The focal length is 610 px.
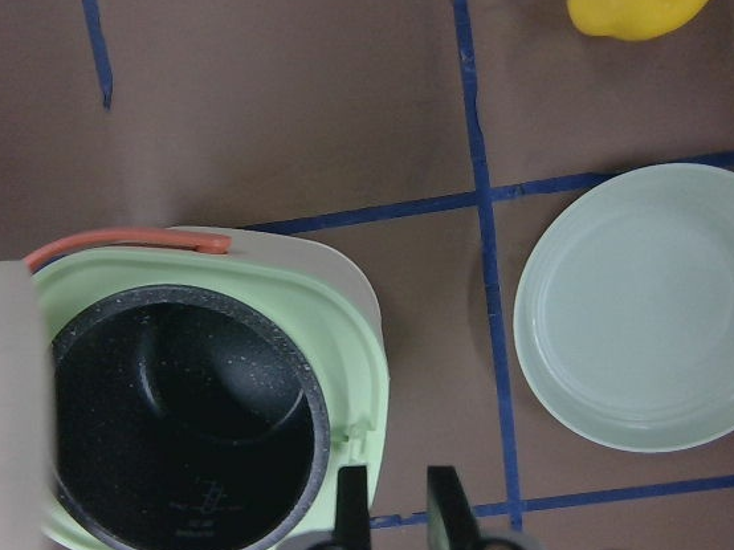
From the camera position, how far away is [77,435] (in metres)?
0.31

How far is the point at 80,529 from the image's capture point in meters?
0.29

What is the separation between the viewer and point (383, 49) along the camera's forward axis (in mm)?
408

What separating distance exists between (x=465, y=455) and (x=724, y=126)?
0.955ft

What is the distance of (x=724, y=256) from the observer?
0.42 m

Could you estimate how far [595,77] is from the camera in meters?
0.41

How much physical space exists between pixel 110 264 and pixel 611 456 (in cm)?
37.9

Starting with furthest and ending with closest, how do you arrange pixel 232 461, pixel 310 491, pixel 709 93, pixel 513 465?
pixel 513 465 > pixel 709 93 > pixel 232 461 > pixel 310 491

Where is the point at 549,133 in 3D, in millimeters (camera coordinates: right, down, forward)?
(123, -96, 415)

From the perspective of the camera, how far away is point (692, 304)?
0.43 m

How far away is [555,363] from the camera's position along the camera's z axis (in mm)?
433

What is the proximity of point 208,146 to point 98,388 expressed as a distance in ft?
0.59

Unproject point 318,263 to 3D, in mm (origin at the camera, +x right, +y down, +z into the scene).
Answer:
(-26, -6, 324)

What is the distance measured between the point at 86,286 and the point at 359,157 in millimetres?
208

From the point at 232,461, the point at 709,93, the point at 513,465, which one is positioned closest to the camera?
the point at 232,461

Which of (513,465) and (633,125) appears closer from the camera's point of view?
(633,125)

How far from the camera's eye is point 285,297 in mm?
264

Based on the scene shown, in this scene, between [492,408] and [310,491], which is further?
[492,408]

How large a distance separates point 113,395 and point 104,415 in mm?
16

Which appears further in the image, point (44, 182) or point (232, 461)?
point (44, 182)

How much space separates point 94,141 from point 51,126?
0.03 meters

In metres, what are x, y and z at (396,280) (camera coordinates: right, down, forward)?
(0.021, 0.004, 0.438)

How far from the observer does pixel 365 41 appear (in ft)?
1.33
